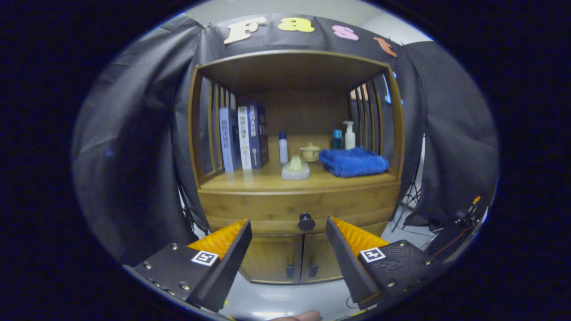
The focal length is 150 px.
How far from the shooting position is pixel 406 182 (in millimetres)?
793

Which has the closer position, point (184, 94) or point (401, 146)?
point (401, 146)

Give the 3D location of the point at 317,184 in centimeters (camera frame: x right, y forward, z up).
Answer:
(7.1, 35.2, -5.0)

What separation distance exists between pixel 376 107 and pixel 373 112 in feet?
0.12

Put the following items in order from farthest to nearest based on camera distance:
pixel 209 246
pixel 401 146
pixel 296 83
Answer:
pixel 296 83 > pixel 401 146 > pixel 209 246

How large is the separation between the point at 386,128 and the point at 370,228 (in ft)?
2.15

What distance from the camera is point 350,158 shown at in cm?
39.2

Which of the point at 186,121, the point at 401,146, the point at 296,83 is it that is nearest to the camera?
the point at 401,146

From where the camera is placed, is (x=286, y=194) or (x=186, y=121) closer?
(x=286, y=194)

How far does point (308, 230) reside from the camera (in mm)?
321

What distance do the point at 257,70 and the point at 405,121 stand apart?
88.9 centimetres

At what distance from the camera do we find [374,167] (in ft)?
1.19

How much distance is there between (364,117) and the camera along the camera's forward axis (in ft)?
1.62

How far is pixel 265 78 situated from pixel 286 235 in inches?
22.19

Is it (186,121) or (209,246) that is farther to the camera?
(186,121)

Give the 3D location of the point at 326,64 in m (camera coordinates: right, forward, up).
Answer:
(0.107, 0.302, 0.326)

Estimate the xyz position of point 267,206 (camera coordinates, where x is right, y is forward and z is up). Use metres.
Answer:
(-0.049, 0.327, -0.106)

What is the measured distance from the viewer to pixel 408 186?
809mm

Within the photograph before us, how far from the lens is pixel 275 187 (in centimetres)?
34.5

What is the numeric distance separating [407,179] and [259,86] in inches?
44.13

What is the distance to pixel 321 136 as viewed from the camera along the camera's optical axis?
2.117 ft

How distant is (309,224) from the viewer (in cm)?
31.6

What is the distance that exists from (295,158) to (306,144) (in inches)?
10.19
